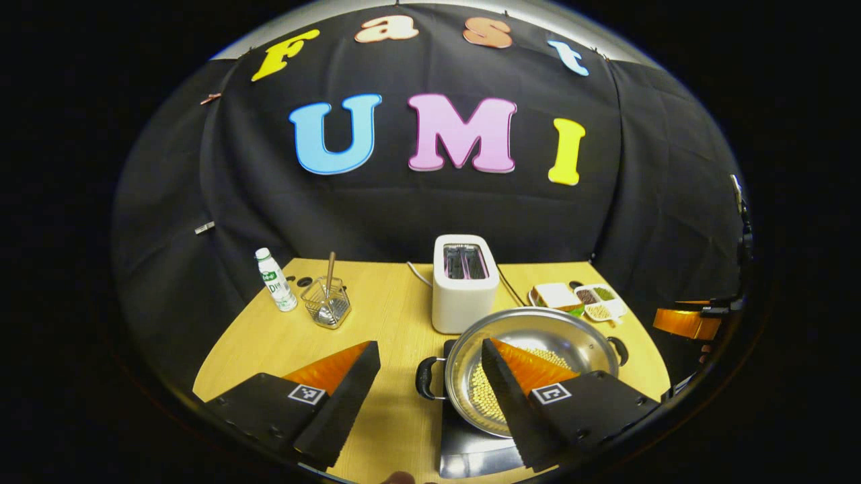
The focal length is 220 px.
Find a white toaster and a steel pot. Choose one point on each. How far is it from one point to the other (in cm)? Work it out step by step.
White toaster: at (465, 282), depth ≈ 36.6 cm
Steel pot: at (538, 328), depth ≈ 32.3 cm
Offset in the image plane ≈ 15.7 cm
Depth offset = 36.6 − 32.3 = 4.3 cm
Total distance = √(offset in the image plane² + depth offset²) = √(15.7² + 4.3²) = 16.3 cm
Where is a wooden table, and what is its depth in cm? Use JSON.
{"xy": [289, 343], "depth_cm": 36.7}
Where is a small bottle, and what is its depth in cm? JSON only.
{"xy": [274, 289], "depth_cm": 42.6}
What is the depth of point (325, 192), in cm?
67.7
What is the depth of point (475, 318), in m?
0.405
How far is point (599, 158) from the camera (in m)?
0.638
